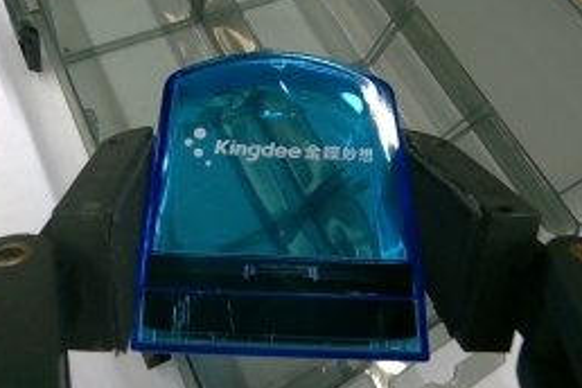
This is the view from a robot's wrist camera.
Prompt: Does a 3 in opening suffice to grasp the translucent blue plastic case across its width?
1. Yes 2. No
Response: 1

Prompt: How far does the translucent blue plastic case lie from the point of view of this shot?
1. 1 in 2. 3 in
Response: 2

